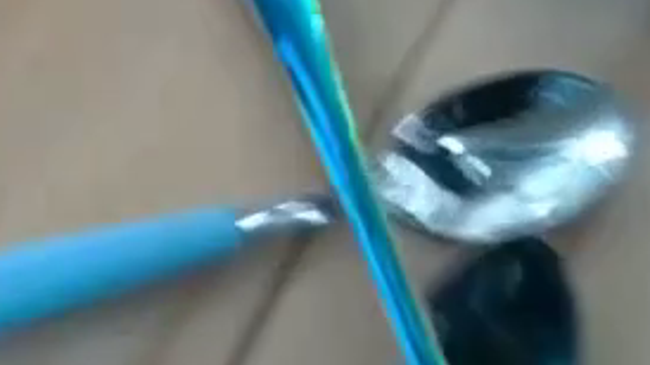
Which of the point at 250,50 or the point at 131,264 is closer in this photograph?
the point at 131,264

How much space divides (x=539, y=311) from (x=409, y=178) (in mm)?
32

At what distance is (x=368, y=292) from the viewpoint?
0.133 m

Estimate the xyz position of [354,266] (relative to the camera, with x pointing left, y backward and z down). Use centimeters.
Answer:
(-0.5, -13.5, 1.5)

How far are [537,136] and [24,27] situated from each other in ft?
0.315

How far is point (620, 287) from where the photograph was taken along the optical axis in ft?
0.433

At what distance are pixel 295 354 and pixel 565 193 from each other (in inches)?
2.10

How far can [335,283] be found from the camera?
0.134 meters

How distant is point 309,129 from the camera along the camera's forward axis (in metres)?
0.142

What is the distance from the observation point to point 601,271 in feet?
0.437

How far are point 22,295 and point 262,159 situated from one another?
46 millimetres

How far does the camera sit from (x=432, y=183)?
13.2 centimetres

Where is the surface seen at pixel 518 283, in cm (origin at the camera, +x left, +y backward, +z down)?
(-3.2, -12.4, 1.7)

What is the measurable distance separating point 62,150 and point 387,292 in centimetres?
6.5

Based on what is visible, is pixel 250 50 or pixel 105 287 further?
pixel 250 50

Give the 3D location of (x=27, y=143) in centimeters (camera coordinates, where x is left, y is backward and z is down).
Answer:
(5.3, -14.4, -0.6)

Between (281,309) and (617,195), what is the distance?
65mm

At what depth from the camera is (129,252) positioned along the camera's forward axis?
0.128 meters

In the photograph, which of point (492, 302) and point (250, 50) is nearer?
point (492, 302)

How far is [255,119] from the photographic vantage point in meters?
0.144

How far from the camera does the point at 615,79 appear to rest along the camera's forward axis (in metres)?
0.145
